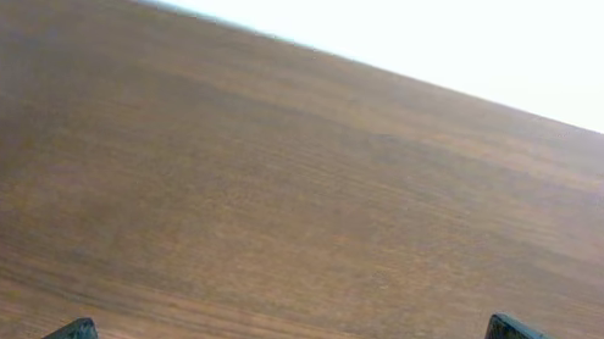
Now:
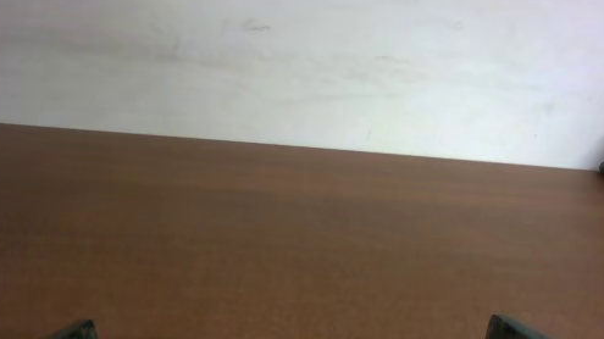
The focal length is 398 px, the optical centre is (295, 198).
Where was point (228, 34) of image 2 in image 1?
out of view
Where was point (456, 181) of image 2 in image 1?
[533, 141]
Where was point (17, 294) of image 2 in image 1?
[40, 198]
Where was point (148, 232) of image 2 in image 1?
[182, 145]
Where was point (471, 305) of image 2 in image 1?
[511, 305]
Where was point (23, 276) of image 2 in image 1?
[47, 176]
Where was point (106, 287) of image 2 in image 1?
[131, 207]
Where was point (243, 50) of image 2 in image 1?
out of view
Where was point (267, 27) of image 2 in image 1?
out of view
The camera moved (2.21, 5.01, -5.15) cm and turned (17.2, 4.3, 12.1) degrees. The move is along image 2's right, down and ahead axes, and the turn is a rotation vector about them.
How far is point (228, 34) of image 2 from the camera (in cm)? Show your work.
In image 1: out of view, so can't triangulate
Depth by eye ≈ 54.8 cm
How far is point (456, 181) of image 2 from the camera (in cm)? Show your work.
In image 1: (533, 141)
Lens distortion: small
Without the rotation = (533, 141) rotated by (-17.2, -4.3, -12.1) degrees = (487, 217)
Disparity in y = 217 − 181 = 36 px
Pixels from centre = 217 − 198 = 19 px
Depth = (focal length × move down − pixels from centre × move ahead) / disparity = (398 × 5.01 − 19 × (-5.15)) / 36 = (1993.98 − (-97.85)) / 36 = 2091.83 / 36 = 58.1 cm
